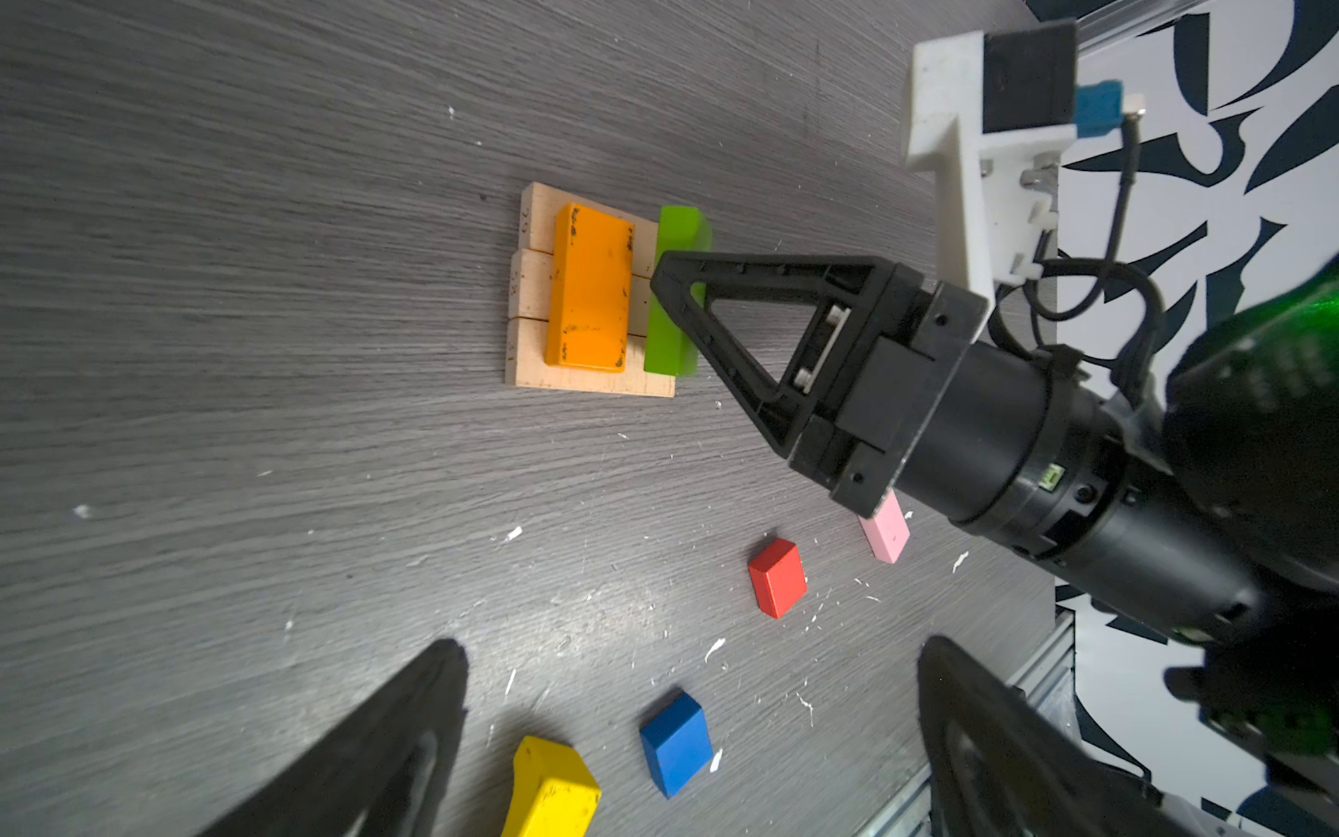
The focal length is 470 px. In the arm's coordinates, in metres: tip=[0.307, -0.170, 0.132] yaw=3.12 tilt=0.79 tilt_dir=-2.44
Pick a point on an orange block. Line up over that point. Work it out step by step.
Orange block: pixel (593, 239)
Going straight down, the gripper lands at: (500, 545)
Offset right in the image ~ 0.025 m
Offset up in the image ~ 0.113 m
Image right, in the arm's axes = (cos(yaw), sin(yaw)) = (cos(3.12), sin(3.12)) = (-1.000, 0.022)
Image up, in the arm's axes = (-sin(yaw), cos(yaw)) = (-0.022, -1.000)
Move = offset right * image right + offset up * image up = 0.025 * (-1.000, 0.022) + 0.113 * (-0.022, -1.000) = (-0.027, -0.112) m
Goal = tip + move = (0.307, -0.170) + (-0.027, -0.112) = (0.280, -0.282) m
Length of the move = sqrt((-0.027)**2 + (-0.112)**2) = 0.115 m
Lined up before the move (within 0.02 m)? 0.115 >= 0.02, so no
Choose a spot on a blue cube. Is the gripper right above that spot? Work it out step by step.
Blue cube: pixel (676, 742)
Going straight down, the gripper lands at: (500, 545)
Offset right in the image ~ 0.080 m
Offset up in the image ~ -0.099 m
Image right, in the arm's axes = (cos(yaw), sin(yaw)) = (cos(3.12), sin(3.12)) = (-1.000, 0.022)
Image up, in the arm's axes = (-sin(yaw), cos(yaw)) = (-0.022, -1.000)
Move = offset right * image right + offset up * image up = 0.080 * (-1.000, 0.022) + (-0.099) * (-0.022, -1.000) = (-0.078, 0.101) m
Goal = tip + move = (0.307, -0.170) + (-0.078, 0.101) = (0.229, -0.069) m
Length of the move = sqrt((-0.078)**2 + 0.101**2) = 0.128 m
Lined up (within 0.02 m)? 0.128 >= 0.02, so no
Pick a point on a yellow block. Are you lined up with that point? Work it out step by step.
Yellow block: pixel (555, 792)
Going straight down, the gripper lands at: (500, 545)
Offset right in the image ~ 0.013 m
Offset up in the image ~ -0.083 m
Image right, in the arm's axes = (cos(yaw), sin(yaw)) = (cos(3.12), sin(3.12)) = (-1.000, 0.022)
Image up, in the arm's axes = (-sin(yaw), cos(yaw)) = (-0.022, -1.000)
Move = offset right * image right + offset up * image up = 0.013 * (-1.000, 0.022) + (-0.083) * (-0.022, -1.000) = (-0.011, 0.083) m
Goal = tip + move = (0.307, -0.170) + (-0.011, 0.083) = (0.296, -0.087) m
Length of the move = sqrt((-0.011)**2 + 0.083**2) = 0.084 m
Lined up (within 0.02 m)? 0.084 >= 0.02, so no
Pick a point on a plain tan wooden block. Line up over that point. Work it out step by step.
Plain tan wooden block: pixel (541, 199)
Going straight down, the gripper lands at: (500, 545)
Offset right in the image ~ 0.009 m
Offset up in the image ~ 0.128 m
Image right, in the arm's axes = (cos(yaw), sin(yaw)) = (cos(3.12), sin(3.12)) = (-1.000, 0.022)
Image up, in the arm's axes = (-sin(yaw), cos(yaw)) = (-0.022, -1.000)
Move = offset right * image right + offset up * image up = 0.009 * (-1.000, 0.022) + 0.128 * (-0.022, -1.000) = (-0.012, -0.128) m
Goal = tip + move = (0.307, -0.170) + (-0.012, -0.128) = (0.295, -0.298) m
Length of the move = sqrt((-0.012)**2 + (-0.128)**2) = 0.129 m
Lined up before the move (within 0.02 m)? 0.129 >= 0.02, so no
